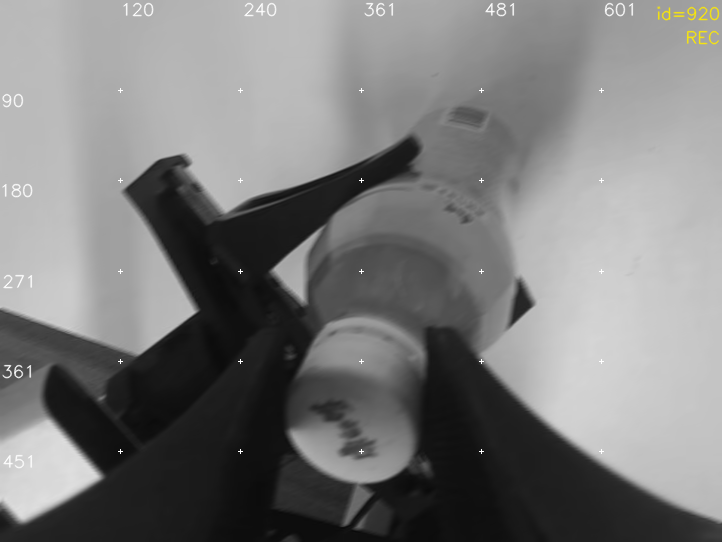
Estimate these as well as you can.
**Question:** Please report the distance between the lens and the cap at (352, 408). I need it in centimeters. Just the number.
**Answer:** 10.9

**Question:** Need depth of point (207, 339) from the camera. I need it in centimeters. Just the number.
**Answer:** 19.1

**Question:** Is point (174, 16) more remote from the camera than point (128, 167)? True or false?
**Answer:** False

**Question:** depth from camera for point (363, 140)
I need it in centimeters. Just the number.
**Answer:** 34.3

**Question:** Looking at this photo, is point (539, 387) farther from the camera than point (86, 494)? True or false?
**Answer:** True

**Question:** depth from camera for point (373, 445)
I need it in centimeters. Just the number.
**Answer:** 11.2

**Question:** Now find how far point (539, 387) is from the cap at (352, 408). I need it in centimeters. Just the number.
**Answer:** 26.3

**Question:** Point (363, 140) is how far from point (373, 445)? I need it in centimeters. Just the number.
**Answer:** 25.5

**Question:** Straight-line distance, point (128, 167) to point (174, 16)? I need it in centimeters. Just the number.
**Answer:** 12.5

